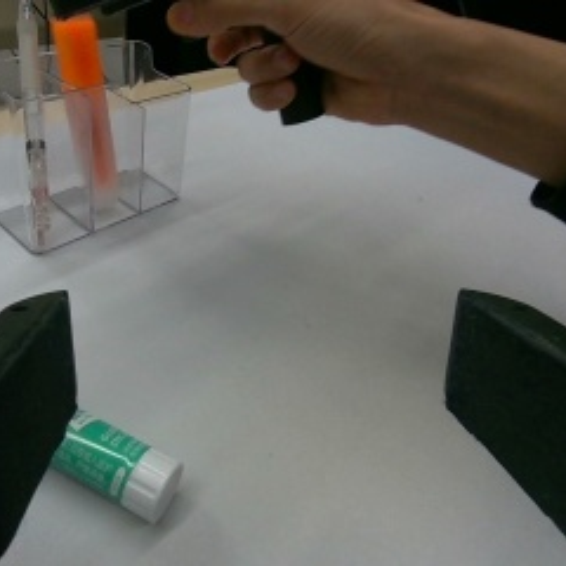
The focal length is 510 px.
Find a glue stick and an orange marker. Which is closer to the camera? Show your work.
Glue stick: at (104, 458), depth ≈ 20.2 cm
Orange marker: at (76, 43), depth ≈ 28.7 cm
Compare the depths: 20.2 < 28.7
Closer to the camera: glue stick
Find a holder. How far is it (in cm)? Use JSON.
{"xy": [142, 121], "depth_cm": 32.5}
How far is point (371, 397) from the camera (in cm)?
27.1
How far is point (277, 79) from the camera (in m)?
0.266
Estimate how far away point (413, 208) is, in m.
0.433
